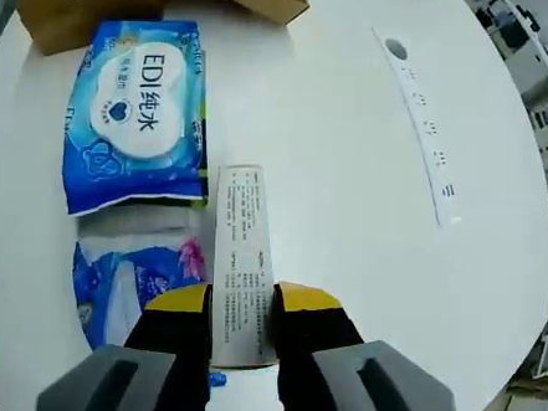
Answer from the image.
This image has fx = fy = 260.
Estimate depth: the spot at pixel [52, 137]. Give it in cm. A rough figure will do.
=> roughly 17 cm
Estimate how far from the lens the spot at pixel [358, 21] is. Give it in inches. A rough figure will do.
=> roughly 12 in
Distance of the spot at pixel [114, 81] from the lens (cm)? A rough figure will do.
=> roughly 16 cm
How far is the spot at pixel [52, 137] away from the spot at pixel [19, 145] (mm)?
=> roughly 47 mm
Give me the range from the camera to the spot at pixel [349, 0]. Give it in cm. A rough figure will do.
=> roughly 30 cm
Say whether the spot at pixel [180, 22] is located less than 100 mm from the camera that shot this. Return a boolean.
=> false
